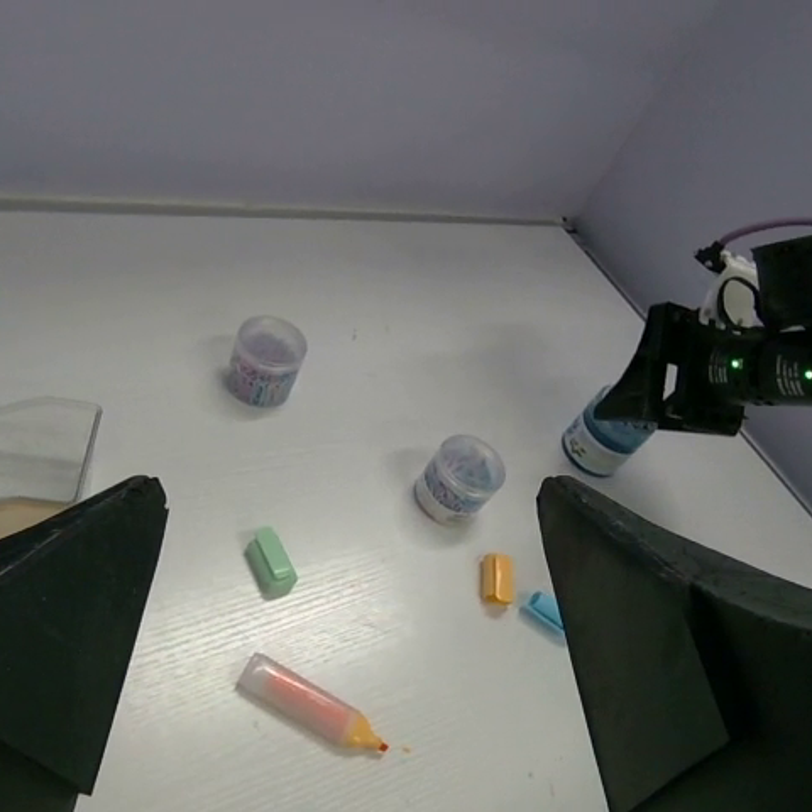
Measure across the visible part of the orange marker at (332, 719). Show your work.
Physical size: about 10.2 cm
Endpoints: (246, 668), (385, 751)
Size in the image = sqrt((385 - 246)^2 + (751 - 668)^2) = 162 px
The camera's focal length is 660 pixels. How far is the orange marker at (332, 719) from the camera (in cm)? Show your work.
Distance from the camera = focal length * physical size / size in the image = 660 * 10.2 / 162 = 41.6 cm
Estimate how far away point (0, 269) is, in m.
0.56
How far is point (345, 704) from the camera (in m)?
0.42
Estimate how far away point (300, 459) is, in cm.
54.1
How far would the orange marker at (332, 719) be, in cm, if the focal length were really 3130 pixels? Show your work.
Distance from the camera = focal length * physical size / size in the image = 3130 * 10.2 / 162 = 197.1 cm
